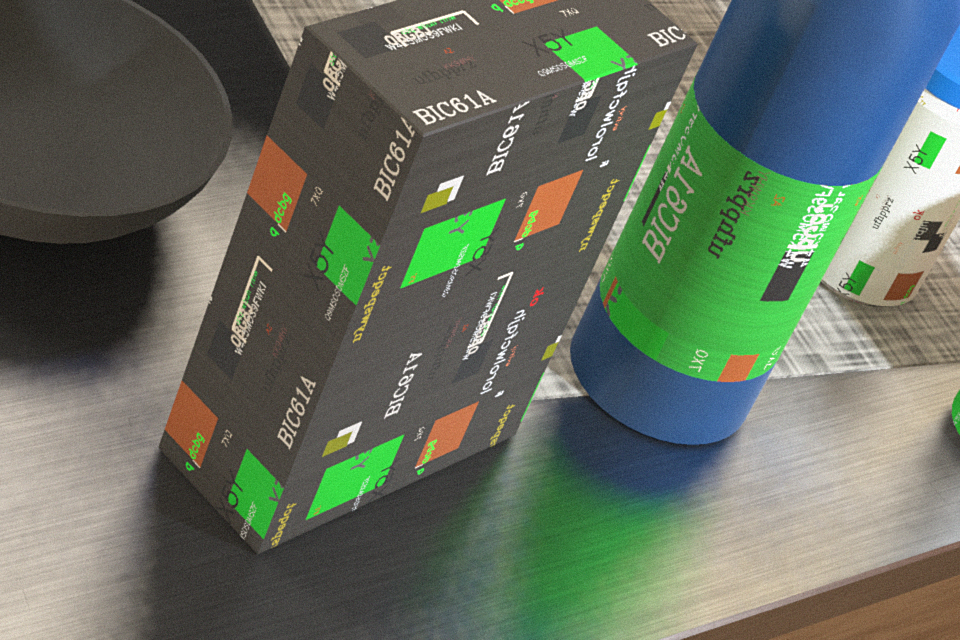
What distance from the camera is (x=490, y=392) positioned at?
1.109m

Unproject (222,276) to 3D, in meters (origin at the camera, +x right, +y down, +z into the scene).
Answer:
(-0.099, -0.017, 1.021)

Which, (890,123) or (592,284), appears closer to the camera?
(890,123)

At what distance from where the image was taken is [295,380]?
100.8 centimetres

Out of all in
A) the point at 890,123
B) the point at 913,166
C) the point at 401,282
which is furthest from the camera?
the point at 913,166

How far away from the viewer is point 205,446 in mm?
1060

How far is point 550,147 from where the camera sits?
995 millimetres

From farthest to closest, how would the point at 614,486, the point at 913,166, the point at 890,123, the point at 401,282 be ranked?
the point at 913,166 > the point at 614,486 > the point at 890,123 > the point at 401,282

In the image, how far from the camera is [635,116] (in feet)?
3.373

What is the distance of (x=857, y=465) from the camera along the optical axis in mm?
1221

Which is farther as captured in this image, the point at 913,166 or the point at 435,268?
the point at 913,166

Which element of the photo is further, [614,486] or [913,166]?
[913,166]

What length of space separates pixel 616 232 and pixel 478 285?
269 millimetres

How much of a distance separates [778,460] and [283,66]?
31.6 centimetres

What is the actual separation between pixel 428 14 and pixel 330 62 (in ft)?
0.172

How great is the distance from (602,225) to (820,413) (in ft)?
0.706

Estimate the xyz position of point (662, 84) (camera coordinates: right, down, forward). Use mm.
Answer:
(71, -91, 1026)

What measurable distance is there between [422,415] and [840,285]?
0.306 m

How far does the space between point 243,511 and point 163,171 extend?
0.666ft

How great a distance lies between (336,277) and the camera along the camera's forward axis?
38.37 inches

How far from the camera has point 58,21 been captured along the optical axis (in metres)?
1.224

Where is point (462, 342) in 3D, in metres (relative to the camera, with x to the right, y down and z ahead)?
(-0.007, 0.009, 1.057)

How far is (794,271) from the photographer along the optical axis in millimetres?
1128
